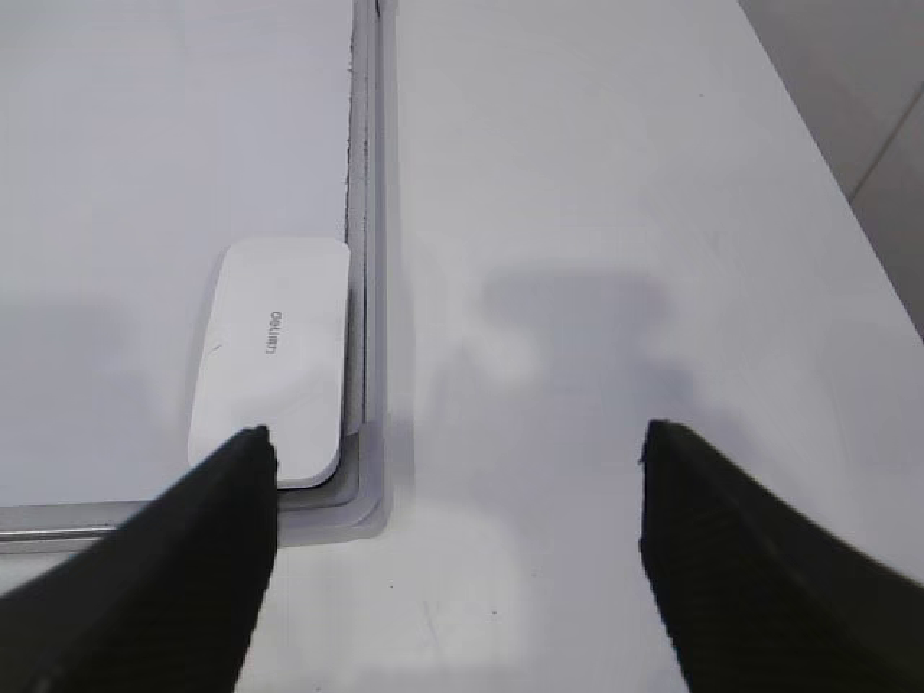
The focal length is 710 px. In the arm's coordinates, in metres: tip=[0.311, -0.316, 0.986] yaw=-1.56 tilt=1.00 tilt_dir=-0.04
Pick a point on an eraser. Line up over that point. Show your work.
Eraser: pixel (276, 354)
Going straight down, the gripper lands at: (416, 646)
Offset right in the image ≈ -0.064 m
Offset up in the image ≈ 0.111 m
Image right, in the arm's axes = (cos(yaw), sin(yaw)) = (cos(-1.56), sin(-1.56)) = (0.011, -1.000)
Image up, in the arm's axes = (-sin(yaw), cos(yaw)) = (1.000, 0.011)
Move = offset right × image right + offset up × image up = -0.064 × (0.011, -1.000) + 0.111 × (1.000, 0.011) = (0.110, 0.065) m
Goal = tip + move = (0.311, -0.316) + (0.110, 0.065) = (0.421, -0.251) m
Distance to move = √(0.110² + 0.065²) = 0.128 m
Lined up already (within 0.02 m)? 0.128 ≥ 0.02, so no
